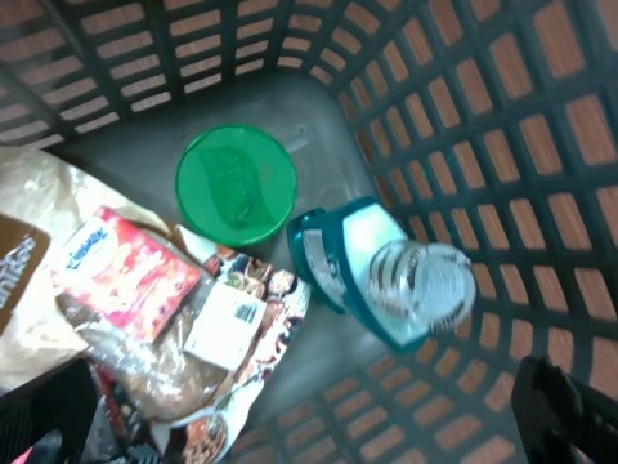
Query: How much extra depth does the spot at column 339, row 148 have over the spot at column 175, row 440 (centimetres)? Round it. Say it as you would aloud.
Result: five centimetres
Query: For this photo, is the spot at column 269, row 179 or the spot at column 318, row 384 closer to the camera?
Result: the spot at column 269, row 179
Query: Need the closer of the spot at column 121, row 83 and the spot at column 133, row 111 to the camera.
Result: the spot at column 121, row 83
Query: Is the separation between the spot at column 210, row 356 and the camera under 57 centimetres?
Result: yep
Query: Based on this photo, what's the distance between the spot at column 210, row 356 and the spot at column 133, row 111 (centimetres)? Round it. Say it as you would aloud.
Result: seventeen centimetres
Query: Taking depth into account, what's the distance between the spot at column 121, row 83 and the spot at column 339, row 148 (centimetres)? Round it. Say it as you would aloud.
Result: fifteen centimetres
